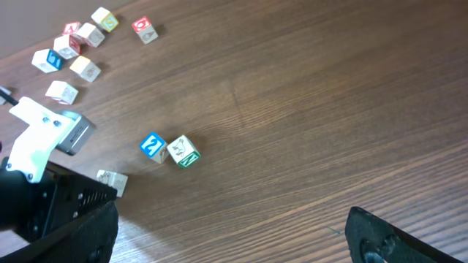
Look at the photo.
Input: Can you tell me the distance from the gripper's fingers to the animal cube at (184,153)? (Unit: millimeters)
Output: 228 millimeters
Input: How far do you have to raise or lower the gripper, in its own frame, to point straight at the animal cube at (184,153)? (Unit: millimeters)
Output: down by 86 millimeters
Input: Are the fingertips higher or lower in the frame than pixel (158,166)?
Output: lower
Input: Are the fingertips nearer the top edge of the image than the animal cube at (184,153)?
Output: no
